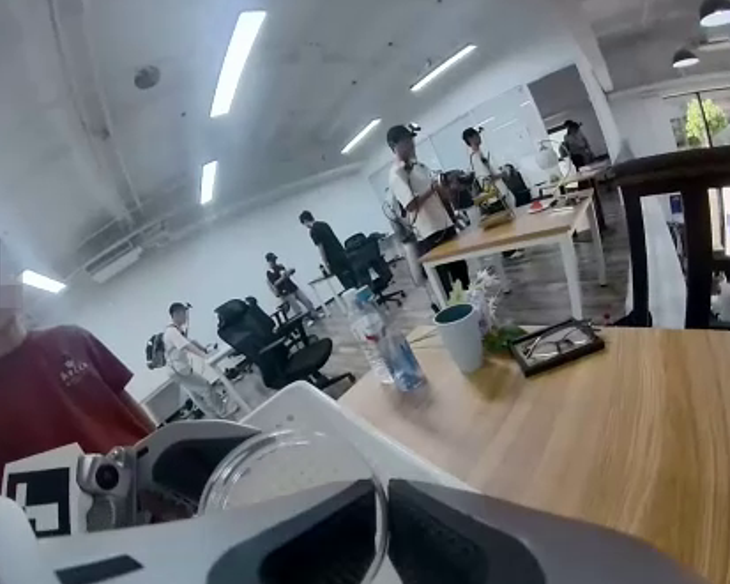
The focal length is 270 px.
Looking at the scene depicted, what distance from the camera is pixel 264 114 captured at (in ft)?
12.60

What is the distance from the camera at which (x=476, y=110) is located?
4.16 metres

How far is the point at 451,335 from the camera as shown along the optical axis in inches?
18.01

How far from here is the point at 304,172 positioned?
5536 millimetres

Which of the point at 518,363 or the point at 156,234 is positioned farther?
the point at 156,234

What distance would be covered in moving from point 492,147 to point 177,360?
569.6 centimetres

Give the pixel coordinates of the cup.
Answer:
(260, 464)

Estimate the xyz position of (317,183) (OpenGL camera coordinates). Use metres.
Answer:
(-0.963, 2.217, -5.414)

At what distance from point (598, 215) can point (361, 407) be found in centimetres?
369.4

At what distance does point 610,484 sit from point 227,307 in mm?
2340

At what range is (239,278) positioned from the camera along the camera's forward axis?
4789 millimetres

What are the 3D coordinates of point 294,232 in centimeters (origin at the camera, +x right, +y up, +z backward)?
(-135.9, 116.5, -520.4)

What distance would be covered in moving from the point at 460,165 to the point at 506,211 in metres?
3.69

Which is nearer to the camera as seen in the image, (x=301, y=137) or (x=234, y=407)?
(x=234, y=407)

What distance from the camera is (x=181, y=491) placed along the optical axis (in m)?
0.14

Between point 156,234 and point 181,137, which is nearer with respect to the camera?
point 181,137

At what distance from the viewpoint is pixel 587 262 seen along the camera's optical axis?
2142 mm

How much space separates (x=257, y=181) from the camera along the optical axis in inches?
200.07
